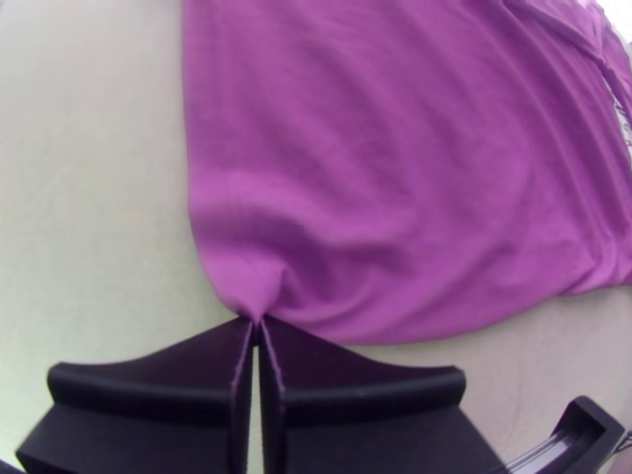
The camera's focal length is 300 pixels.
camera range to pixel column 354, row 320 - 12 cm
pixel column 104, row 72 range from camera - 12 cm
est. distance pixel column 104, row 72 to pixel column 354, row 320 - 18 cm
distance camera to pixel column 230, row 96 - 12 cm
